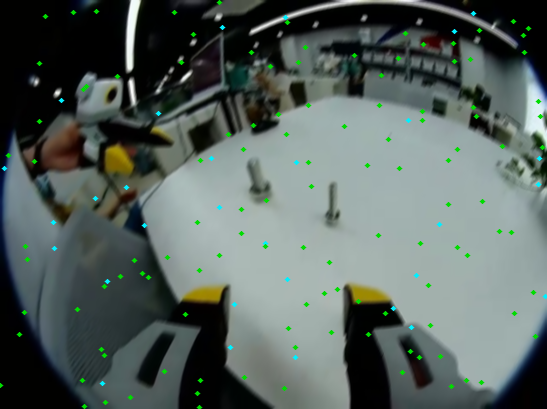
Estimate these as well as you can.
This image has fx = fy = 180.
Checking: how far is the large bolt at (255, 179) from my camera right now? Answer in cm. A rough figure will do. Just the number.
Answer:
28
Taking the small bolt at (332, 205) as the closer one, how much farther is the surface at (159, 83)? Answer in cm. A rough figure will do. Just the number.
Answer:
291
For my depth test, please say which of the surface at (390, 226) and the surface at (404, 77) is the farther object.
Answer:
surface at (404, 77)
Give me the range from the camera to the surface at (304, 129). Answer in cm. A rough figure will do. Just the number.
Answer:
53
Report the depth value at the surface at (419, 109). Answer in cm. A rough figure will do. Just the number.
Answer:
67
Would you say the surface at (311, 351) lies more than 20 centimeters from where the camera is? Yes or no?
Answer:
no
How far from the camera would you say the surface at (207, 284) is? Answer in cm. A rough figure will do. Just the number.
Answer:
20
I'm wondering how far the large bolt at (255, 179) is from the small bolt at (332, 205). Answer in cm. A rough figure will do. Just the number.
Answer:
13
